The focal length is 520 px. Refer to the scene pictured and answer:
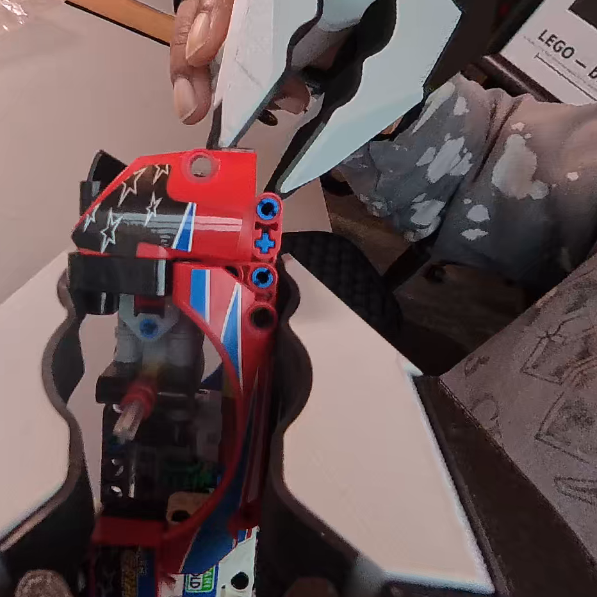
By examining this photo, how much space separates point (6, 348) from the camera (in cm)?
8.7

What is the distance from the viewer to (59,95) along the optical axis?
1.521 ft

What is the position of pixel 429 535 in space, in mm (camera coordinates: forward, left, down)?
(71, -16, 30)

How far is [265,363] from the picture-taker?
0.113 meters

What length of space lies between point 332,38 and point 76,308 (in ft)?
0.529

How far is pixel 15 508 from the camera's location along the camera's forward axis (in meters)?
0.061

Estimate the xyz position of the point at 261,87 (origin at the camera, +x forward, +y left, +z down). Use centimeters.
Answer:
(14.6, 1.2, -5.8)

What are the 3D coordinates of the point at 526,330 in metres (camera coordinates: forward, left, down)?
(0.382, -0.142, 0.022)

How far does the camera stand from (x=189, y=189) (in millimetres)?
108

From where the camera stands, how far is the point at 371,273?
516mm

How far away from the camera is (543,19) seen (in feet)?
2.197

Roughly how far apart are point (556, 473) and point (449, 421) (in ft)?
0.832

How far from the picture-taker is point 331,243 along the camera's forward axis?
51.2 centimetres

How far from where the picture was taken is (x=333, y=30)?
210 mm
